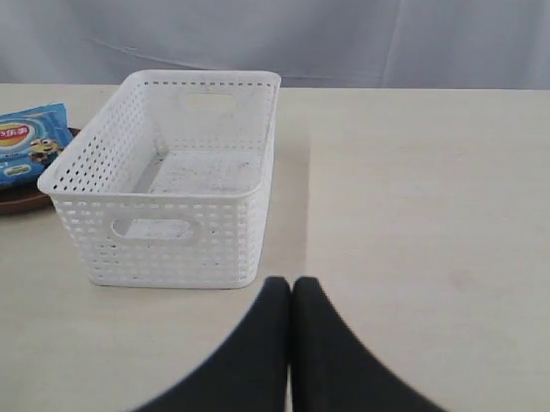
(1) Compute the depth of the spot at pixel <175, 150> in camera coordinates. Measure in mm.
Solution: 533
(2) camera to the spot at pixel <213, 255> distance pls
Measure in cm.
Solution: 33.8
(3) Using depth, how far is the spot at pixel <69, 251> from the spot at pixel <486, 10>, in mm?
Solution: 849
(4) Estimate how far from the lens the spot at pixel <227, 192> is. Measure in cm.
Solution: 46.5
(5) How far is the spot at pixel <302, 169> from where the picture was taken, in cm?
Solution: 50.0
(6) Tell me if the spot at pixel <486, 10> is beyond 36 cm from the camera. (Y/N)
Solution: Y
